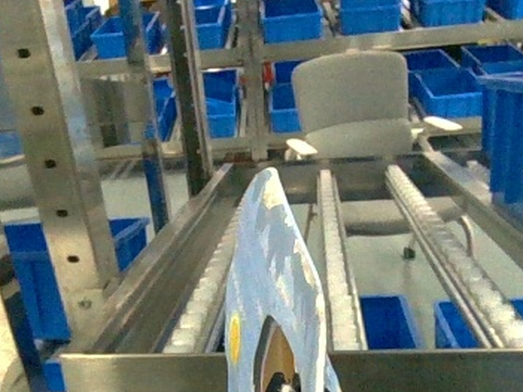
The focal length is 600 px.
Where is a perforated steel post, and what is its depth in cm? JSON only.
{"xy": [43, 187], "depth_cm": 59.0}
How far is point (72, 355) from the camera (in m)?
0.511
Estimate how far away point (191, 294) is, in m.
0.702
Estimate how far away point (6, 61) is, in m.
0.530
